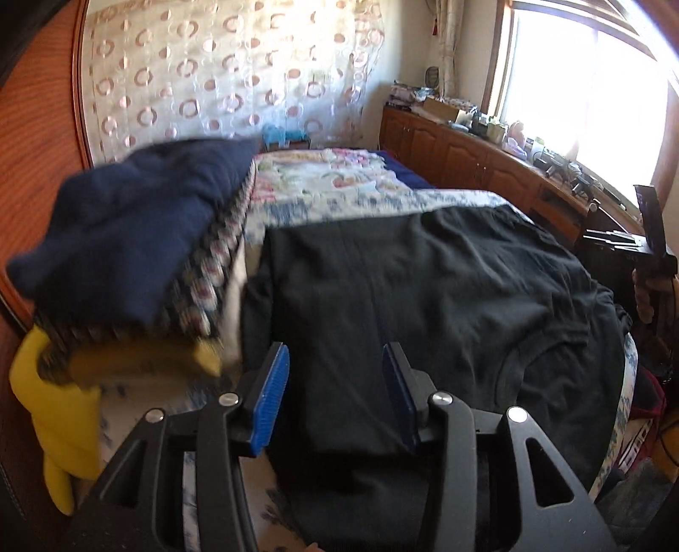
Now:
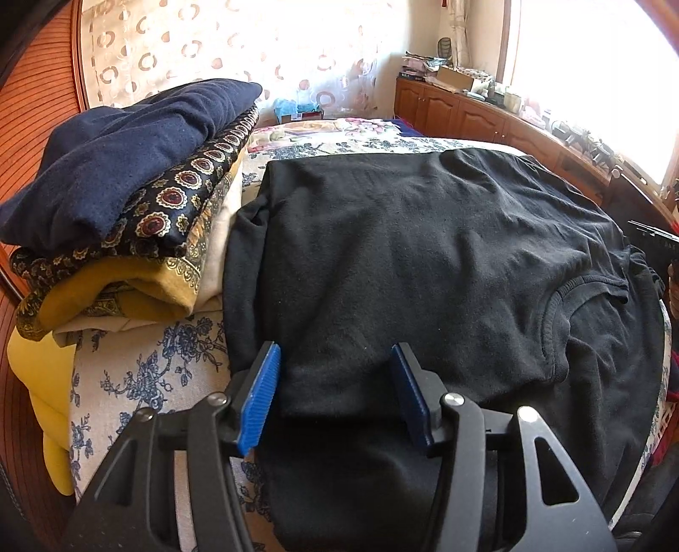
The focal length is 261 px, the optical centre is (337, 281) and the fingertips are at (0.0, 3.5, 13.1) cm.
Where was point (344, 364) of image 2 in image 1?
[341, 411]
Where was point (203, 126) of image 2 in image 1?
[214, 202]
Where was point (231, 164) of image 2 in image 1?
[239, 239]
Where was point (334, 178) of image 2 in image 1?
[328, 248]
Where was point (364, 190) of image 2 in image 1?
[356, 262]
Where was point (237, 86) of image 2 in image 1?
[239, 150]
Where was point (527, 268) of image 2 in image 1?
[489, 332]
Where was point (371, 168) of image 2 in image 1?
[360, 237]
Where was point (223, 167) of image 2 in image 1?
[234, 246]
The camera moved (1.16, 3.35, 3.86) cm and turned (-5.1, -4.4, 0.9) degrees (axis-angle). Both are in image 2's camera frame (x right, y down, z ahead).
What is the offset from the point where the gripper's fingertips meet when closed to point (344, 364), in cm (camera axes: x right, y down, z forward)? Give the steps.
Match in image 1: (341, 411)
Lens distortion: too large to triangulate
Depth: about 11.0 cm
Right of the camera = (x - centre x) * depth / focal length = (344 - 337) * 11.0 / 261 = 0.3 cm
Down from the camera = (y - centre y) * depth / focal length = (364 - 281) * 11.0 / 261 = 3.5 cm
From the fingertips = (right, down, depth) - fingertips = (0.3, 3.5, 11.0) - (0.0, 3.5, 13.1) = (0.3, 0.0, -2.1) cm
Would the fingertips close on that exact spot? yes
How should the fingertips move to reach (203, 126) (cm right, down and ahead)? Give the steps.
Match in image 1: (214, 202)
Lens distortion: too large to triangulate
Depth: about 14.1 cm
Right of the camera: about -9.4 cm
Down from the camera: about -10.9 cm
From the fingertips = (right, down, depth) - fingertips = (-9.4, -10.9, 14.1) - (0.0, 3.5, 13.1) = (-9.4, -14.4, 1.0) cm
Would the fingertips close on that exact spot? no
